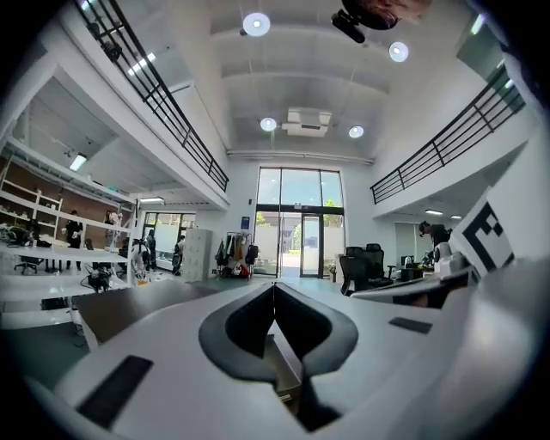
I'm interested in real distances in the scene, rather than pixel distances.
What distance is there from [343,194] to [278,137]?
276.7 centimetres

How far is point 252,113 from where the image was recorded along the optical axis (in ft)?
10.39

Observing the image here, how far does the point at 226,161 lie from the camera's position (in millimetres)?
3806

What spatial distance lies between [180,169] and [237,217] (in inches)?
84.27

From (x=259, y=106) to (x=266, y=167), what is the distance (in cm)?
185.4

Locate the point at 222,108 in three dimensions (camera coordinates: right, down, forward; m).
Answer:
(-1.352, -2.981, 2.725)

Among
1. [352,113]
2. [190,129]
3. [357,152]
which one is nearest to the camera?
[190,129]

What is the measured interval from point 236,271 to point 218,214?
175.0 cm

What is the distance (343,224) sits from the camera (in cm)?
363.0

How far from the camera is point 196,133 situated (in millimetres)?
2021

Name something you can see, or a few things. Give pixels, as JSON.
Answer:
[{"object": "drawer", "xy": [284, 371]}]

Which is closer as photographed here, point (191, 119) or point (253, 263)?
point (191, 119)

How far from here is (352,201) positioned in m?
3.55

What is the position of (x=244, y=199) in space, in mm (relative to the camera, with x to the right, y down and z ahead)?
(-828, -569, 3767)

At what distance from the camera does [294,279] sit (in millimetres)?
3289

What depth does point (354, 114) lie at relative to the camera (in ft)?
9.00

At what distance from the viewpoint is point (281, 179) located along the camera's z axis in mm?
4056

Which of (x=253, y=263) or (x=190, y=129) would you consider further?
(x=253, y=263)
